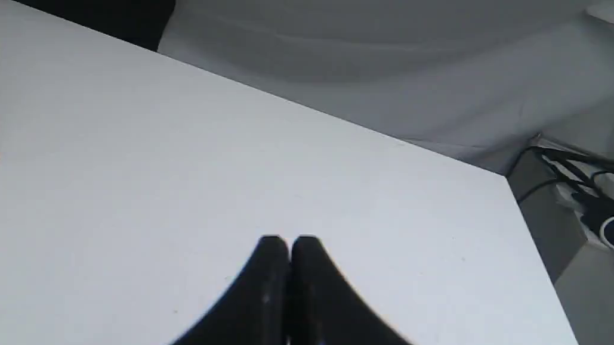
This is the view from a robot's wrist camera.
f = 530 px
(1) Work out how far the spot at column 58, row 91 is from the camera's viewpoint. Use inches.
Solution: 20.1 inches
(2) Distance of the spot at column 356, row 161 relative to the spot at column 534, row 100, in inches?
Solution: 19.4 inches
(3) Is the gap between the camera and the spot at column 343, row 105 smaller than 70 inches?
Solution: yes
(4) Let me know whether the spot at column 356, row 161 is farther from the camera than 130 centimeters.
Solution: no
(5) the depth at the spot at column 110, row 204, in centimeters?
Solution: 40.5 centimeters
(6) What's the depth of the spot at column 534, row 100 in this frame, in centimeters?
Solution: 93.5 centimeters
